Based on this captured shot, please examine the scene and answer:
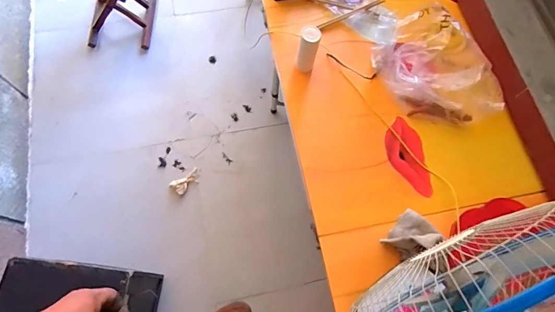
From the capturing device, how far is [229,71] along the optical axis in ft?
4.778

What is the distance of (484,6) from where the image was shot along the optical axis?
889 millimetres

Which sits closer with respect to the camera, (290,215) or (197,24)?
(290,215)

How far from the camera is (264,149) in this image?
4.467 ft

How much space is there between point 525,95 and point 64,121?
1.468 meters

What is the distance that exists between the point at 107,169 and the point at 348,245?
97.3cm

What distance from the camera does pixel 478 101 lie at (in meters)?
0.833

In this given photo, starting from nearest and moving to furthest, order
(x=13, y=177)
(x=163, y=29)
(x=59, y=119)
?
1. (x=13, y=177)
2. (x=59, y=119)
3. (x=163, y=29)

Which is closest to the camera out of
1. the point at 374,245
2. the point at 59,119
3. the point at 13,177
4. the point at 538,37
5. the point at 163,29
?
the point at 374,245

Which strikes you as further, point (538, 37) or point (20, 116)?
point (20, 116)

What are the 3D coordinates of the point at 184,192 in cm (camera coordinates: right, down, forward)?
(-33.5, 13.1, 130.7)

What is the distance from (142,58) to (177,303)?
0.950 metres

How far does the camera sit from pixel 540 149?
79.2 cm

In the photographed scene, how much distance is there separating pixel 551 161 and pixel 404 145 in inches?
11.80

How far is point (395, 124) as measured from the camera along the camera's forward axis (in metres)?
0.856

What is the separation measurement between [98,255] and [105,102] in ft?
1.898

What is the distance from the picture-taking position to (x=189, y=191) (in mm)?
1314

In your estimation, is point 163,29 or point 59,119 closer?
point 59,119

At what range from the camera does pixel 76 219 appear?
4.151 ft

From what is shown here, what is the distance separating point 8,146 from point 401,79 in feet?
4.131

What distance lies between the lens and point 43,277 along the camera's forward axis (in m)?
0.881

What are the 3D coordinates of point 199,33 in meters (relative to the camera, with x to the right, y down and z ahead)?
(-0.325, -0.510, 1.507)

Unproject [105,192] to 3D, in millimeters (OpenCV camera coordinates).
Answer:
(-623, 133, 1305)
